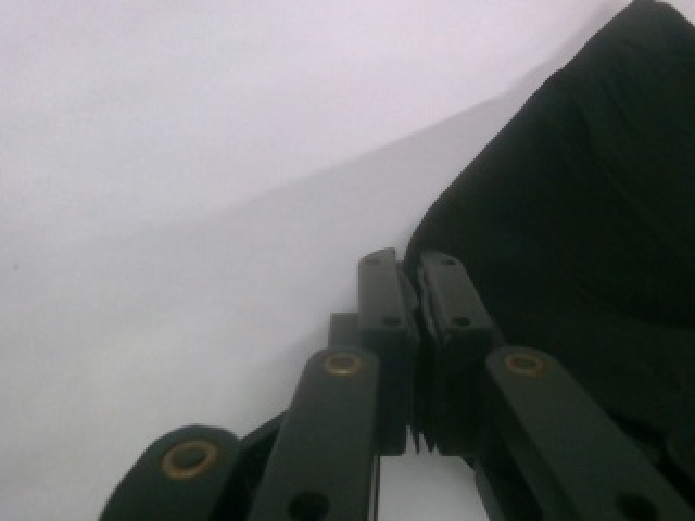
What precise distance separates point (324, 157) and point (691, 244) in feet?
0.486

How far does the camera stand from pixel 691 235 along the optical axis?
0.598 feet

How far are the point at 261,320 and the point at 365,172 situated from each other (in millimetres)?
61

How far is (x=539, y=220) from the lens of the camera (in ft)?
0.550

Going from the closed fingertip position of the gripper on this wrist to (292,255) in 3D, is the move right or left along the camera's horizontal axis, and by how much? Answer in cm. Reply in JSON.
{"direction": "left", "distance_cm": 3.0}

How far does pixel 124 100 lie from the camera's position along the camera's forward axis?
143mm

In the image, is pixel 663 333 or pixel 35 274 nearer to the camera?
pixel 35 274

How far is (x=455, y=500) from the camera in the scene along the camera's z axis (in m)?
0.145

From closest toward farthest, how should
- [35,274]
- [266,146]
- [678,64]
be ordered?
1. [35,274]
2. [266,146]
3. [678,64]

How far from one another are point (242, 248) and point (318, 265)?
0.078ft

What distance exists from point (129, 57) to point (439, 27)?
0.114 meters

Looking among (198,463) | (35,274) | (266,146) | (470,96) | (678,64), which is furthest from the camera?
(678,64)

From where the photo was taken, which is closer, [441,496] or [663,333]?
[441,496]

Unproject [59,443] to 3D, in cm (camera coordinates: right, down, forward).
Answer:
(-7.2, 4.6, 12.0)

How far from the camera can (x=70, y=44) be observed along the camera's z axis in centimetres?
14.2

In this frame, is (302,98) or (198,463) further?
(302,98)

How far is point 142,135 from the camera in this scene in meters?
0.142

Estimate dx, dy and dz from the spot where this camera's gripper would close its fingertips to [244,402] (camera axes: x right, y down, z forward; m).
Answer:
(-0.042, 0.038, 0.023)

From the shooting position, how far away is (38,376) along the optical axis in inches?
4.79

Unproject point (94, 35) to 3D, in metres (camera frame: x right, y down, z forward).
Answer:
(-0.077, -0.068, 0.145)

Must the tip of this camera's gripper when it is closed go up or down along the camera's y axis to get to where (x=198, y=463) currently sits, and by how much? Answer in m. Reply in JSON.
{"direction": "down", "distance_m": 0.022}

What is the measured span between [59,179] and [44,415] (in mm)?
63

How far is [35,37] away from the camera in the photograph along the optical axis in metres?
0.140

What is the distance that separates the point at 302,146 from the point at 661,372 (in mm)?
148

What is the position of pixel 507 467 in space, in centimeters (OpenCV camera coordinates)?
(2.3, 3.0, 6.7)

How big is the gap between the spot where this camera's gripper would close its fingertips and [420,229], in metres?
0.051

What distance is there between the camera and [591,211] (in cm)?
17.5
